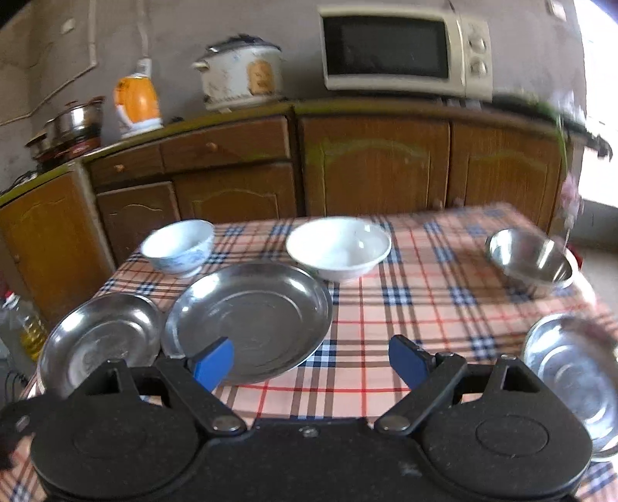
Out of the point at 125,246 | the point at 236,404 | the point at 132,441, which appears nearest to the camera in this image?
the point at 132,441

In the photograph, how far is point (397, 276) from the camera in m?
0.425

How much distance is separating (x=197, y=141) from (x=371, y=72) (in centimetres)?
49.4

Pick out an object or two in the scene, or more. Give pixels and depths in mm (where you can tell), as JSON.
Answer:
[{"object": "steel bowl", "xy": [531, 262], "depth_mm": 395}, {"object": "blue-patterned white bowl", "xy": [179, 245]}, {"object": "plain white bowl", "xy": [340, 245], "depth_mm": 470}]

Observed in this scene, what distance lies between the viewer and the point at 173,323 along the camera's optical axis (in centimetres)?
33.7

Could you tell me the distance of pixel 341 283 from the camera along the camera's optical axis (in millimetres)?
420

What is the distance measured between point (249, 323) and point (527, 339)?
34.3 centimetres

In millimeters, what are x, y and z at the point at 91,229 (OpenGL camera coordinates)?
(-831, 159, -854)

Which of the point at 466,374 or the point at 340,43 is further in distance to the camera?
the point at 340,43

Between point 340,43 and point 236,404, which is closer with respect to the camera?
point 236,404

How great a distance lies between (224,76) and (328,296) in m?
0.764

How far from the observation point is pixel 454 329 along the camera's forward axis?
32.4 centimetres

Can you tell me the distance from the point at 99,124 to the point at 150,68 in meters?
0.367

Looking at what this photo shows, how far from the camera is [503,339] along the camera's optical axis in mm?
295

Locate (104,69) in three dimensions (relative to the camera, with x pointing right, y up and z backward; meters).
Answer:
(-1.101, 1.075, -0.944)

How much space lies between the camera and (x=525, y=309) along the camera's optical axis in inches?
13.08

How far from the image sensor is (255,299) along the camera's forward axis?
1.298 ft

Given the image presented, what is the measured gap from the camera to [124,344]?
329mm
